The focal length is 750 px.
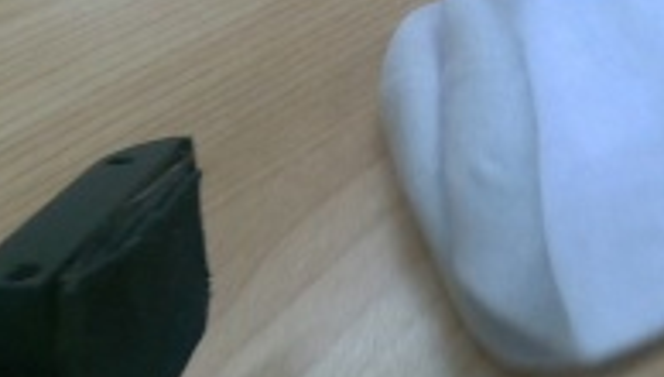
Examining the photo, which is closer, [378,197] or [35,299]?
[35,299]

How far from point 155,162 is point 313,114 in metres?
0.069

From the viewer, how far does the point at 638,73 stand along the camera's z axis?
15.3cm

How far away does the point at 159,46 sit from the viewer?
0.174 m

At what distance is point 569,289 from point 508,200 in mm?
20

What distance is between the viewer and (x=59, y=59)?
0.174 m

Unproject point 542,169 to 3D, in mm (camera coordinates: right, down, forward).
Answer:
(41, -4, 142)

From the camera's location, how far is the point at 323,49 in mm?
171

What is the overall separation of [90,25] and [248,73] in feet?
0.128

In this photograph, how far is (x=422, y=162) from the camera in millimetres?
144

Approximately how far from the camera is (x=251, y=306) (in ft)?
0.467

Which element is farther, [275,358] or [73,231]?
[275,358]

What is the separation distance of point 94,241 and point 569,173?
0.094m

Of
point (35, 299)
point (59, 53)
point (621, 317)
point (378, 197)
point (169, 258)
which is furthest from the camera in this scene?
point (59, 53)

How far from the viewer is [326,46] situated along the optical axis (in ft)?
0.564

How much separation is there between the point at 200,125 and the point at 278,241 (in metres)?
0.033

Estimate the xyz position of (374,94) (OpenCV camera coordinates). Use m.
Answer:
(0.010, -0.021, 0.164)

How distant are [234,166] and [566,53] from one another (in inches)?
2.93

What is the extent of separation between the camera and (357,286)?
0.469 ft

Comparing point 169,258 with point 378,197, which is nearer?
point 169,258

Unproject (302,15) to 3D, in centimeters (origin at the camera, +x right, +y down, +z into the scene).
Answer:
(-0.6, -4.0, 17.7)

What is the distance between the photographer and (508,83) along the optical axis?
14.2 centimetres

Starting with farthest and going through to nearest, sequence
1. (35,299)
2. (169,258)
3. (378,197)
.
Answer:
1. (378,197)
2. (169,258)
3. (35,299)
